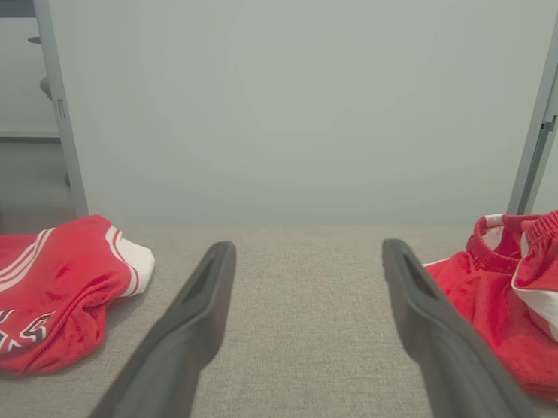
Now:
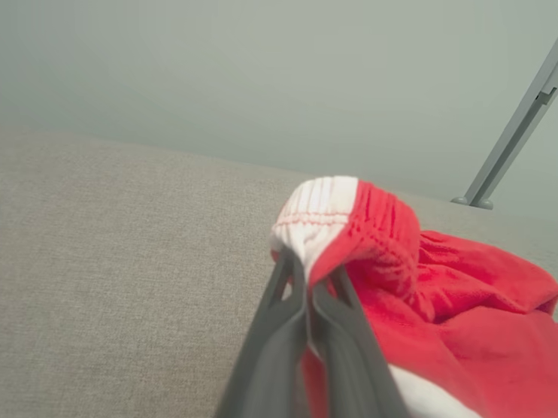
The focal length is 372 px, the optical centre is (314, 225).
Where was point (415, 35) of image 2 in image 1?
[419, 104]
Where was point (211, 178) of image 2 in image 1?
[280, 236]
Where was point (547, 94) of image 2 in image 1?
[550, 122]
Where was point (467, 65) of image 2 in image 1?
[469, 116]
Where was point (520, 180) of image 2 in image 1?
[552, 199]
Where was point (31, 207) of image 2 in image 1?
[174, 266]
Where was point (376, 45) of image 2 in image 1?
[389, 118]
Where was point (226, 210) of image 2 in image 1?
[295, 253]
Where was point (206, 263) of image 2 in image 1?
[287, 283]
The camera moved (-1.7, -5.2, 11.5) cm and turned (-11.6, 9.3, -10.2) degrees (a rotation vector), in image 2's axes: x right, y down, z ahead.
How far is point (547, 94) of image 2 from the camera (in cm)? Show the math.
Same point in image 1: (550, 122)
Lens distortion: small
Corrected for the turn = (550, 122) rotated by (11.6, -9.3, 10.2) degrees = (505, 88)
Parallax in x = 505 - 547 = -42 px
Pixels from centre = 505 - 314 = 191 px
Depth = (focal length · move right - pixels from centre · move ahead) / parallax = (372 · (-1.7) - 191 · 11.5) / (-42) = (-632.4 - 2196.5) / (-42) = -2828.9 / (-42) = 67.4 cm
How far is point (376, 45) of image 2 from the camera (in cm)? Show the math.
Same point in image 1: (389, 118)
Lens distortion: small
Corrected for the turn = (389, 118) rotated by (11.6, -9.3, 10.2) degrees = (357, 45)
Parallax in x = 357 - 376 = -19 px
Pixels from centre = 357 - 314 = 43 px
Depth = (focal length · move right - pixels from centre · move ahead) / parallax = (372 · (-1.7) - 43 · 11.5) / (-19) = (-632.4 - 494.5) / (-19) = -1126.9 / (-19) = 59.3 cm
